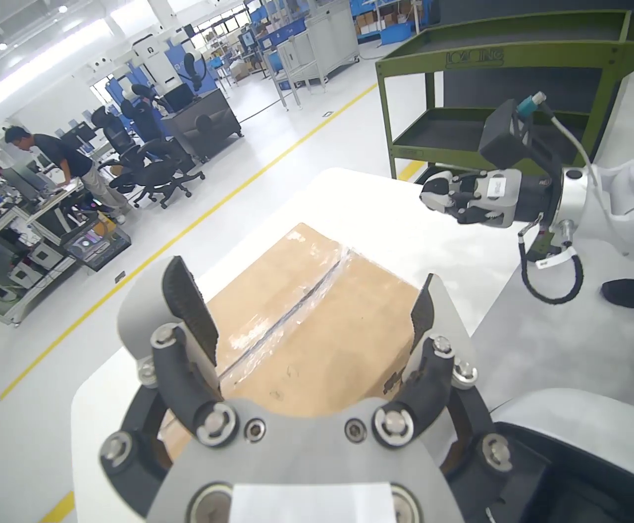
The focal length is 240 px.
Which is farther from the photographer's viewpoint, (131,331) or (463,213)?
(463,213)

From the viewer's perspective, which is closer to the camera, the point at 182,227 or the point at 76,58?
the point at 182,227

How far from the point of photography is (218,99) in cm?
335.7

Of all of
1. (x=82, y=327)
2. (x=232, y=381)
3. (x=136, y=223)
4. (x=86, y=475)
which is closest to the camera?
(x=232, y=381)

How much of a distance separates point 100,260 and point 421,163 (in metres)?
3.369

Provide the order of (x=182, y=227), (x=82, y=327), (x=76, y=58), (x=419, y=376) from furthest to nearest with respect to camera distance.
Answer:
(x=76, y=58) → (x=182, y=227) → (x=82, y=327) → (x=419, y=376)

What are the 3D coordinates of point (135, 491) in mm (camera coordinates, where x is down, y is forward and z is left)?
(58, 54, 44)

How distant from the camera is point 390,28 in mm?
3934

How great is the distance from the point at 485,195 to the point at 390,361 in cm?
24.2

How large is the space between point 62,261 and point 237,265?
3.422 metres

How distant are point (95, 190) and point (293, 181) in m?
2.655

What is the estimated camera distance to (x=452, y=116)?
3.591 ft

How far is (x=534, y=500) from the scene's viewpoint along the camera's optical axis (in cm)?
42.3

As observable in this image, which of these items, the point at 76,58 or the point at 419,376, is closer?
the point at 419,376

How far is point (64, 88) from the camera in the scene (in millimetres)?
3982

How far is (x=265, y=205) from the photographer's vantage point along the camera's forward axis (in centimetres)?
217.2

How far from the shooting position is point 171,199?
10.221 ft

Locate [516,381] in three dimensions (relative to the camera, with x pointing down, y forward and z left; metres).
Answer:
(0.391, 0.744, -0.695)

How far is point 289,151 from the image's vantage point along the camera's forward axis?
2.751 m

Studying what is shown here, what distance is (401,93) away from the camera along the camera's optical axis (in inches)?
106.41

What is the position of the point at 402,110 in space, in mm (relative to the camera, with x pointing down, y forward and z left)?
(-1616, 2418, -987)

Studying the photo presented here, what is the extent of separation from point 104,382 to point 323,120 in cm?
334.0

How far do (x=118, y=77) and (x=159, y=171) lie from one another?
1.443m
